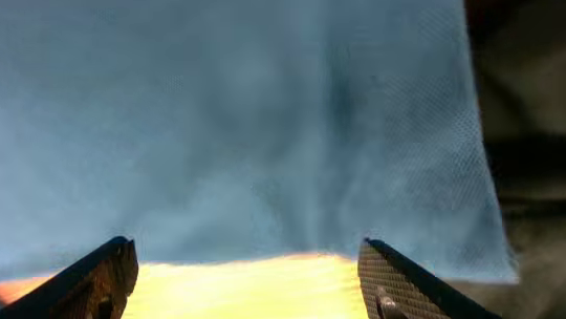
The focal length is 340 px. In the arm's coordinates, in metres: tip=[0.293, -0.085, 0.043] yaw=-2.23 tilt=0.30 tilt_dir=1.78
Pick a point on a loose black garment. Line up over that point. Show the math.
Loose black garment: at (534, 100)
Going straight down, the gripper lands at: (275, 130)
Offset right in the image ≈ 0.078 m
Offset up in the image ≈ 0.032 m
Image right, in the arm's axes = (cos(yaw), sin(yaw)) = (cos(-2.23), sin(-2.23)) = (-0.612, -0.790)
Image up, in the arm's axes = (-sin(yaw), cos(yaw)) = (0.790, -0.612)
Move = offset right * image right + offset up * image up = 0.078 * (-0.612, -0.790) + 0.032 * (0.790, -0.612) = (-0.022, -0.081) m
New position = tip + move = (0.293, -0.085) + (-0.022, -0.081) = (0.271, -0.166) m
Length of the move = sqrt((-0.022)^2 + (-0.081)^2) = 0.084 m
Lined up to begin with (within 0.02 m)? 0.084 >= 0.02, so no
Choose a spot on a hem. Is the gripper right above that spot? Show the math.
Hem: at (282, 252)
Going straight down, the gripper lands at: (275, 130)
Offset right in the image ≈ 0.009 m
Offset up in the image ≈ -0.085 m
Image right, in the arm's axes = (cos(yaw), sin(yaw)) = (cos(-2.23), sin(-2.23)) = (-0.612, -0.790)
Image up, in the arm's axes = (-sin(yaw), cos(yaw)) = (0.790, -0.612)
Move = offset right * image right + offset up * image up = 0.009 * (-0.612, -0.790) + (-0.085) * (0.790, -0.612) = (-0.073, 0.045) m
New position = tip + move = (0.293, -0.085) + (-0.073, 0.045) = (0.220, -0.040) m
Length of the move = sqrt((-0.073)^2 + 0.045^2) = 0.086 m
Lined up (within 0.02 m)? 0.086 >= 0.02, so no
